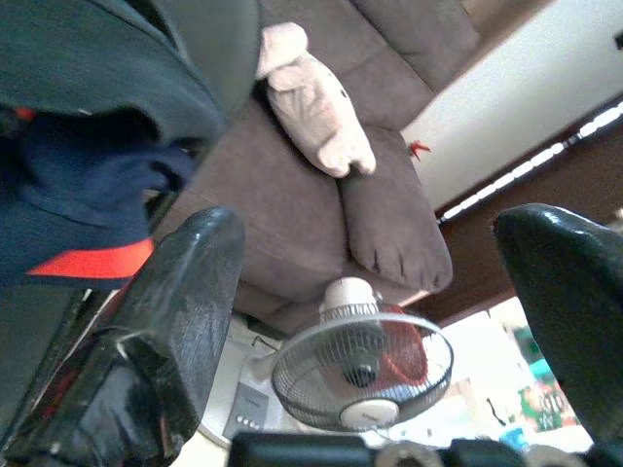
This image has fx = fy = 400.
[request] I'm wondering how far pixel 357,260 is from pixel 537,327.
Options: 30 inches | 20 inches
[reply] 30 inches
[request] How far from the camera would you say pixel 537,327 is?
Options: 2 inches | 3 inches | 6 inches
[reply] 3 inches
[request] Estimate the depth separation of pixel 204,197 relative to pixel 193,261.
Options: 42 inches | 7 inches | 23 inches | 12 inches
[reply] 23 inches
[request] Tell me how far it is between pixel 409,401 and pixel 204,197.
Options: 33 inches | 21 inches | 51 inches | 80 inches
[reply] 21 inches
